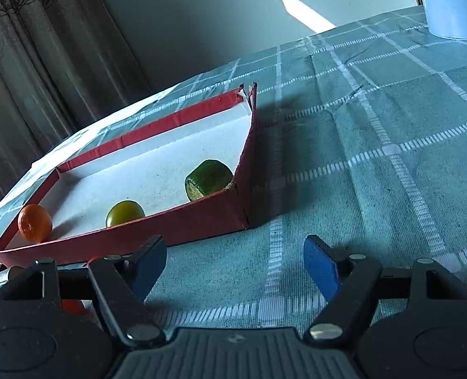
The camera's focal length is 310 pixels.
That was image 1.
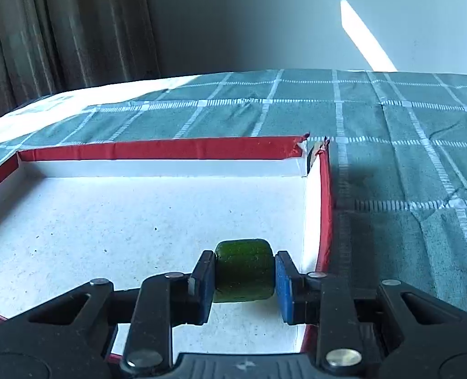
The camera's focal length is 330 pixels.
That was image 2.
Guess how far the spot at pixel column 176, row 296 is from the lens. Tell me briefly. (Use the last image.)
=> Roughly 9 centimetres from the viewpoint.
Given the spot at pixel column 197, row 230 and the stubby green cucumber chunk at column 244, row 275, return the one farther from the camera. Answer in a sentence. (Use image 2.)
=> The spot at pixel column 197, row 230 is farther.
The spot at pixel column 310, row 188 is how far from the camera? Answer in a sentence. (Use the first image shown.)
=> That's 21 centimetres.
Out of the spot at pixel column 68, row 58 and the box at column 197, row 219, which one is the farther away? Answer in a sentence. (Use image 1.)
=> That would be the spot at pixel column 68, row 58.
